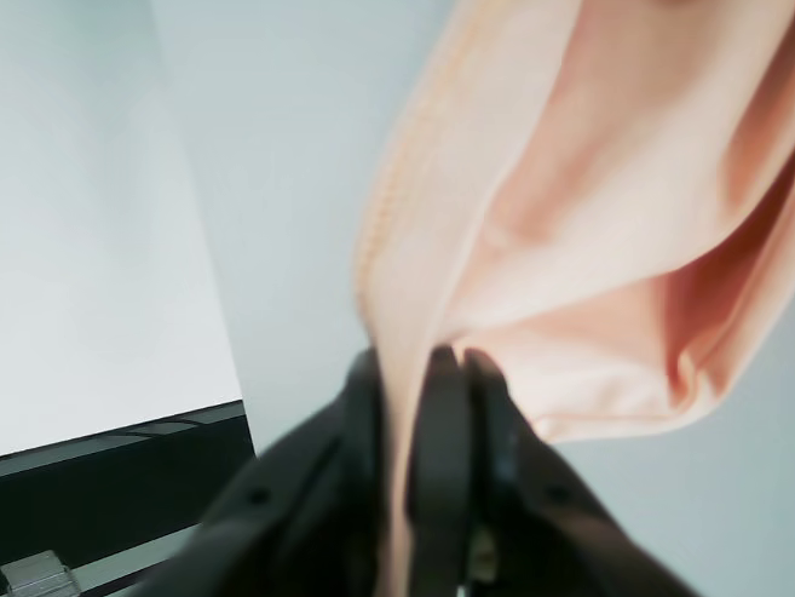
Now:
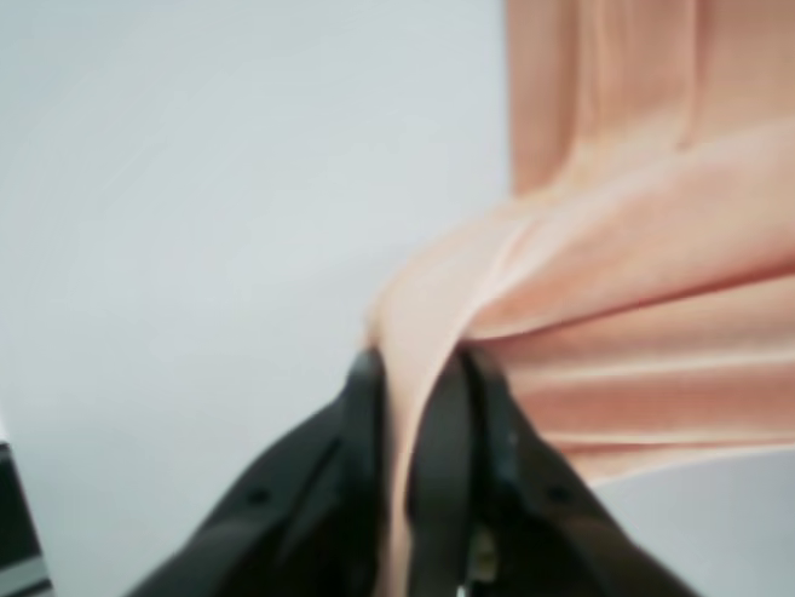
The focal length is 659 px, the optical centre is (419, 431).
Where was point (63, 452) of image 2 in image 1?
[288, 402]
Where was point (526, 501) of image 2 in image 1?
on the gripper
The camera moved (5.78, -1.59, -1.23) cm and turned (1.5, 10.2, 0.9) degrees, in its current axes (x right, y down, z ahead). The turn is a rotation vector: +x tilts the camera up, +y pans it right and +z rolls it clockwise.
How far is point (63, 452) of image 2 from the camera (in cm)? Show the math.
In image 1: (288, 402)
Lens distortion: small
Corrected for the turn = (288, 402) rotated by (-1.5, -10.2, -0.9) degrees = (160, 421)
Parallax in x = 160 - 63 = 97 px
Pixels from centre = 160 - 419 = -259 px
Depth = (focal length * move right - pixels from centre * move ahead) / parallax = (659 * 5.78 - (-259) * (-1.23)) / 97 = (3809.02 - 318.57) / 97 = 3490.45 / 97 = 36.0 cm
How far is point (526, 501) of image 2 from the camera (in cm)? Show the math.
In image 1: it moves with the camera, so can't triangulate
Depth ≈ 8.5 cm
